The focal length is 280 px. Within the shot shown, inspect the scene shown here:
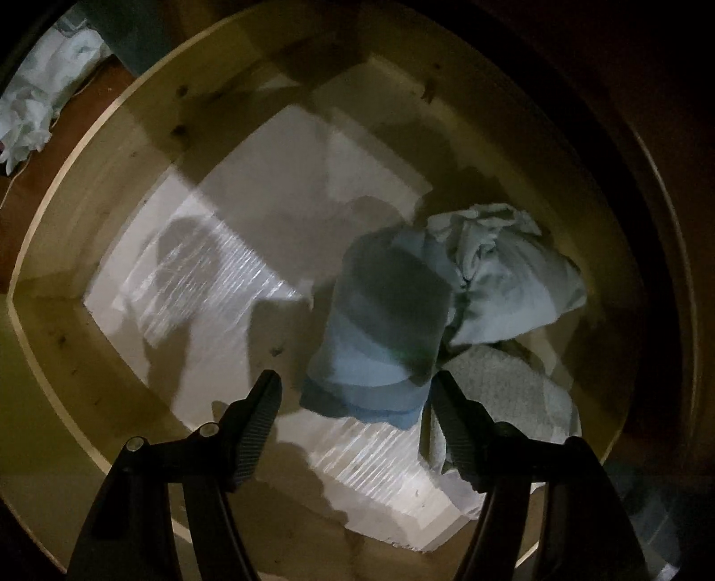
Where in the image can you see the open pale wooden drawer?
(133, 148)

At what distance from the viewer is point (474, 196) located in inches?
6.42

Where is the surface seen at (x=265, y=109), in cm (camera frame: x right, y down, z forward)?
(-5.9, -12.6, 13.9)

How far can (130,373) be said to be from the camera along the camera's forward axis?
0.125 meters

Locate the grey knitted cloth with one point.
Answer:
(509, 393)

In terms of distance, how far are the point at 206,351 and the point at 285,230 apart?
0.271 ft

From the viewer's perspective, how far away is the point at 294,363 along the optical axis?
147 mm

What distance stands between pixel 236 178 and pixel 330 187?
57mm

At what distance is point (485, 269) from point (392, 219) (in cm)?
6.2

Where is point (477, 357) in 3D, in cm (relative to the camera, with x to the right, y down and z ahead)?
(6.4, 2.8, 13.2)

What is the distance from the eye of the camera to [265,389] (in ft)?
0.305

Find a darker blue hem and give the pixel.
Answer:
(357, 404)

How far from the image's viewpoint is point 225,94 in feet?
0.414

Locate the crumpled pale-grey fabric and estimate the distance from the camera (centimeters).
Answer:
(514, 277), 12.3 centimeters

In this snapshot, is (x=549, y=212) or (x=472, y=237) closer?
(x=472, y=237)

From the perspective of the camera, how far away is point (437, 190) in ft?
0.523

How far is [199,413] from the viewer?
0.138 metres

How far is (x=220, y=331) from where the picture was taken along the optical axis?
140 mm

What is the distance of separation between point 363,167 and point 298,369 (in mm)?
124
